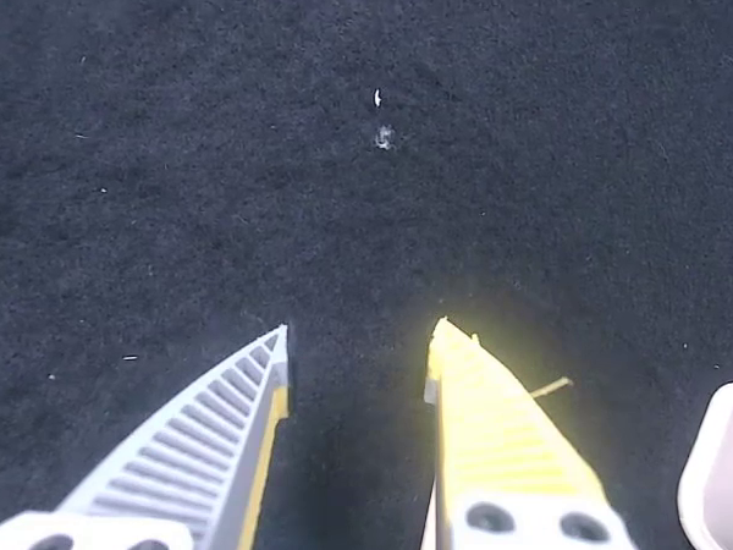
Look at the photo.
Please tell me whether the surface at [342, 146] or the surface at [26, 528] is farther from the camera.
Answer:
the surface at [342, 146]
Please tell me whether the surface at [132, 322] or the surface at [251, 181] is farther from the camera.
Answer:
the surface at [251, 181]
Please tell me whether the surface at [384, 428] or the surface at [566, 499] is farther from the camera.
Answer:
the surface at [384, 428]
What depth does the camera see the surface at [83, 243] at in cm?
Answer:
15.8 centimeters
